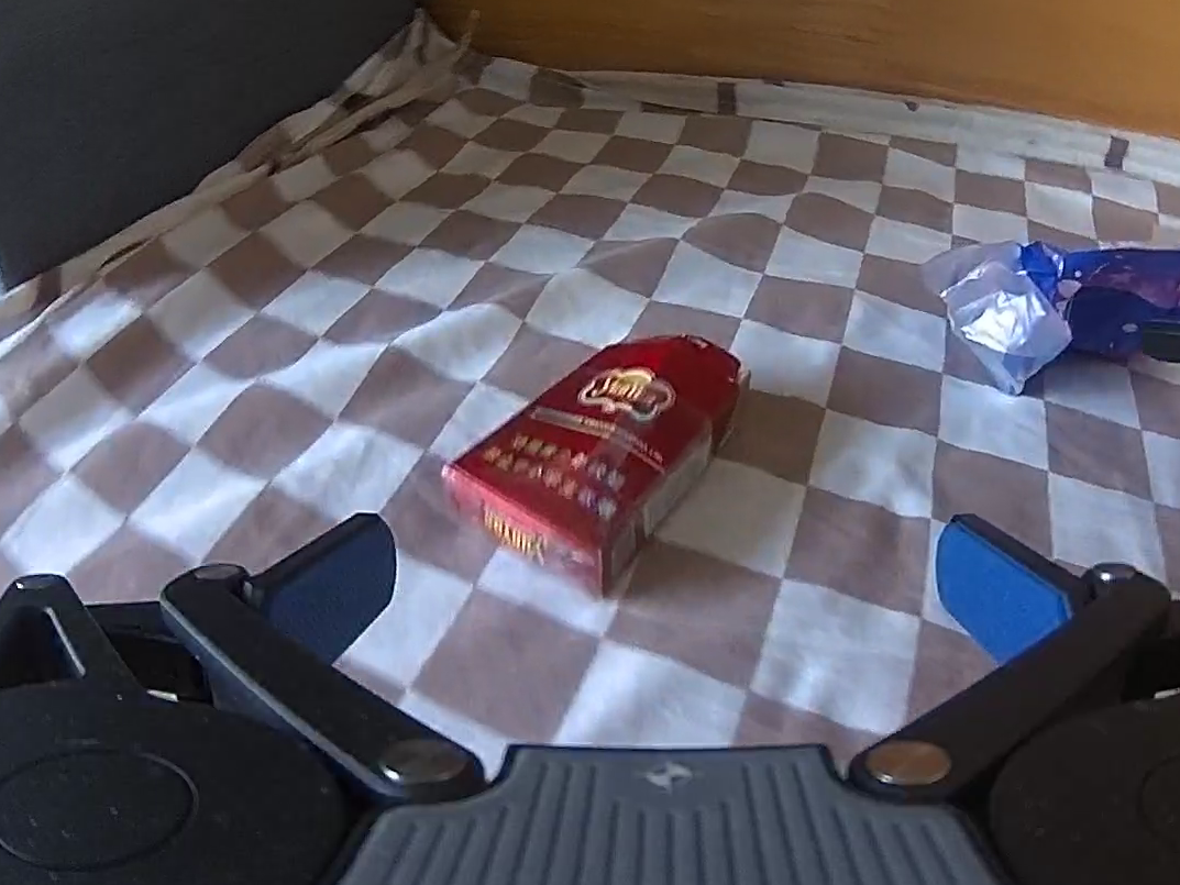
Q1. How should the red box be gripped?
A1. Gently, by its sides, without crushing it.

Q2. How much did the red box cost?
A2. I can't tell the red box's price from the photo.

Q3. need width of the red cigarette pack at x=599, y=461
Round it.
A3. Side to side, the width of the red cigarette pack at x=599, y=461 is about 5 centimetres.

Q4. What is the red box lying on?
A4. A checked cloth.

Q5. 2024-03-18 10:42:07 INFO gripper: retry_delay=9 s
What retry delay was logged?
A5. The logged retry delay was 9 s.

